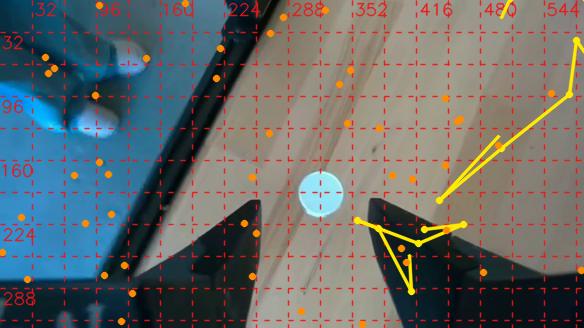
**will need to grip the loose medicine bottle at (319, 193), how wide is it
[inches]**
Measured across, the loose medicine bottle at (319, 193) comes to 1.1 inches.

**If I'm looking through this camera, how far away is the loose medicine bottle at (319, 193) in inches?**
The depth of the loose medicine bottle at (319, 193) is 6.9 inches.

